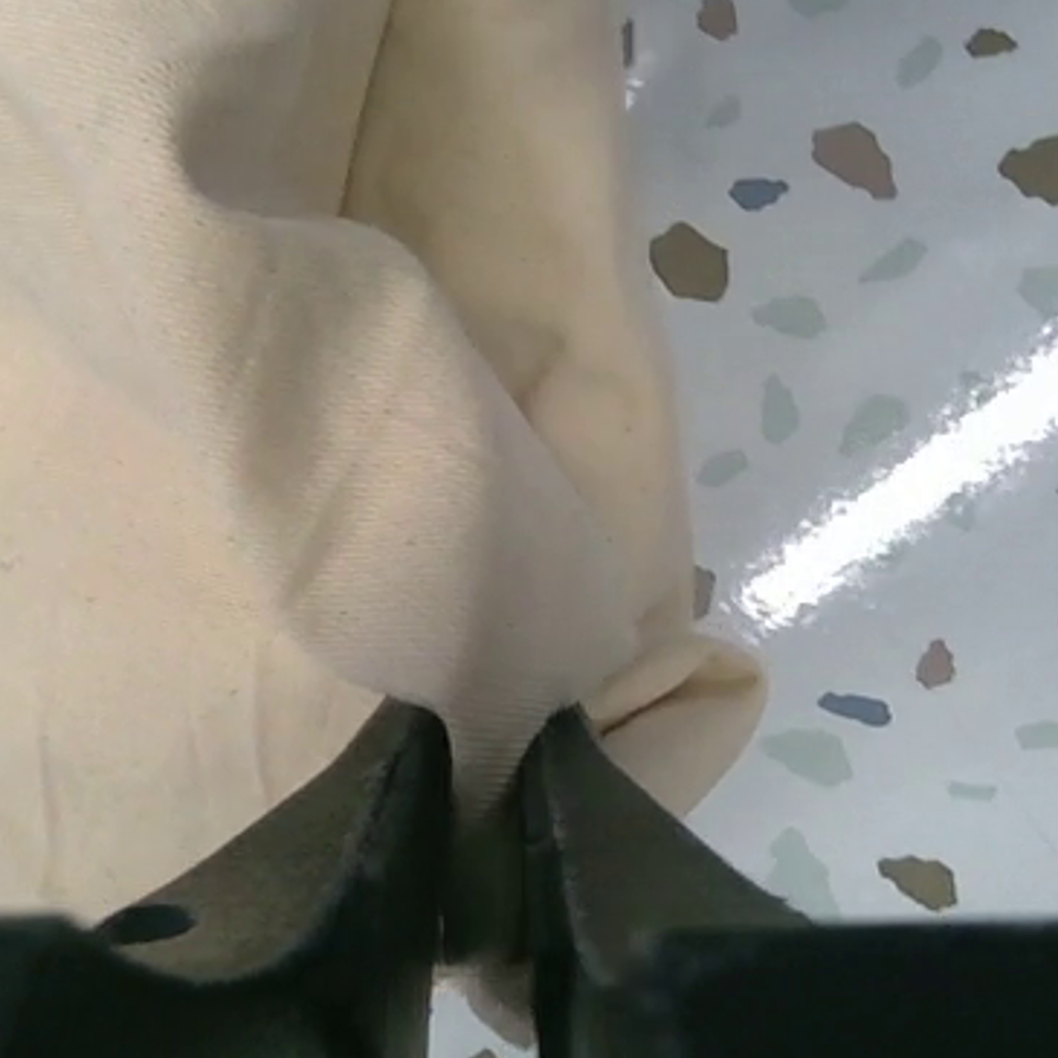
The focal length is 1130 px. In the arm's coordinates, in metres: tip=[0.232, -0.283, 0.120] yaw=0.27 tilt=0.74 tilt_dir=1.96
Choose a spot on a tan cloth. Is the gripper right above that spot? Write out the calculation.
Tan cloth: pixel (131, 450)
Spot straight below the gripper: (489, 682)
Gap right in the picture ~ -0.062 m
Gap up in the picture ~ 0.028 m
Picture right, in the arm's axes = (cos(yaw), sin(yaw)) = (cos(0.27), sin(0.27)) = (0.964, 0.267)
Picture up, in the arm's axes = (-sin(yaw), cos(yaw)) = (-0.267, 0.964)
Move = gap right * picture right + gap up * picture up = -0.062 * (0.964, 0.267) + 0.028 * (-0.267, 0.964) = (-0.067, 0.010) m
New position = tip + move = (0.232, -0.283) + (-0.067, 0.010) = (0.165, -0.273) m
Length of the move = sqrt((-0.067)**2 + 0.010**2) = 0.068 m
Lined up (within 0.02 m)? 0.068 >= 0.02, so no
